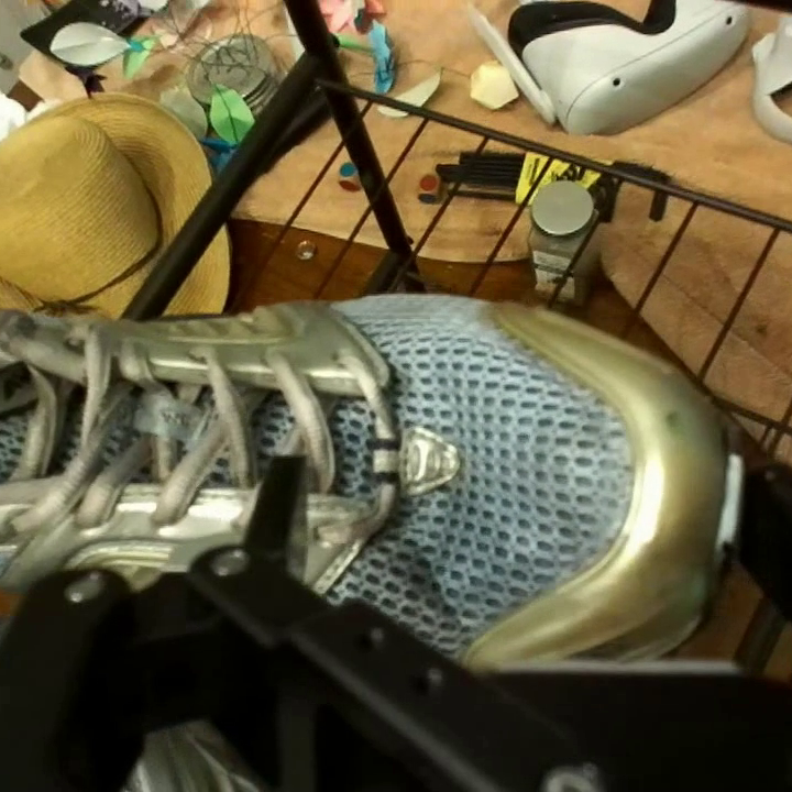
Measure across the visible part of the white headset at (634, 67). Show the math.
Physical size ~ 17.2 cm
Edges: (507, 67), (724, 67)
Apparent size = 724 - 507 = 217 px
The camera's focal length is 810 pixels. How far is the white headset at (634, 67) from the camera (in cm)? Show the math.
Distance = focal length * physical size / apparent size = 810 * 17.2 / 217 = 64.2 cm
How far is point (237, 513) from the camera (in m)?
0.174
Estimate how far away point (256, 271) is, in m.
0.721
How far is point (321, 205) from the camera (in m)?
0.727
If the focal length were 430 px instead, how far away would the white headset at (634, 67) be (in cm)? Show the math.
Distance = focal length * physical size / apparent size = 430 * 17.2 / 217 = 34.1 cm
